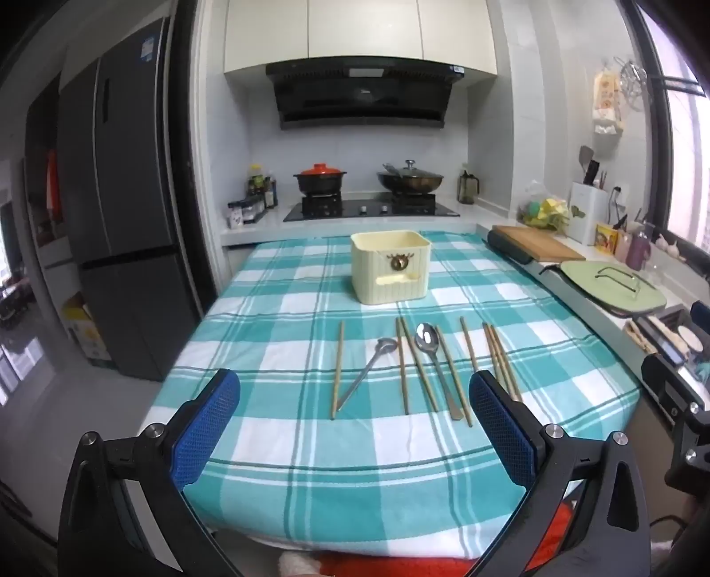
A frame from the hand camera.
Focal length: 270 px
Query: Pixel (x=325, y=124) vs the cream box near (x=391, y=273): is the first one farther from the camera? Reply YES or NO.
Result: YES
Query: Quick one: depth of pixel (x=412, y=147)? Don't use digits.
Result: Fifty-three inches
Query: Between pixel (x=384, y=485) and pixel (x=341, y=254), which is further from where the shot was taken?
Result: Pixel (x=341, y=254)
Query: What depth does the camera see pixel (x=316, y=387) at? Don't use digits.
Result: Fifteen inches
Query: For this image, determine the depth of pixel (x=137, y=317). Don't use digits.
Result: Forty-one inches
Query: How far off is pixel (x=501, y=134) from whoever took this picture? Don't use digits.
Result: Thirty-nine inches
